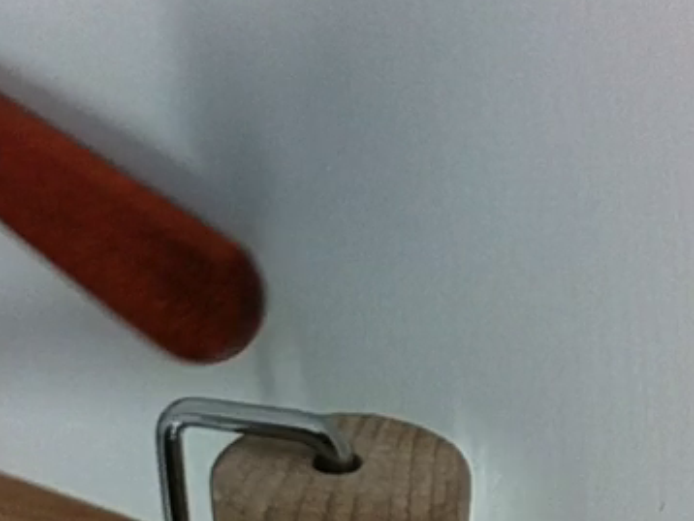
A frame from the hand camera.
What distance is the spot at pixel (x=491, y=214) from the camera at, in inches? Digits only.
5.1
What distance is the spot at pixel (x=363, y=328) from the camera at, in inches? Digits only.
5.3
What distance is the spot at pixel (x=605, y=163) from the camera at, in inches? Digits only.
4.9
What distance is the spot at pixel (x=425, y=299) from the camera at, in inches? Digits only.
5.2
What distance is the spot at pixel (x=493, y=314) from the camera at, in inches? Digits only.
5.2
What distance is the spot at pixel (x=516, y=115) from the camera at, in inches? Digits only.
4.9
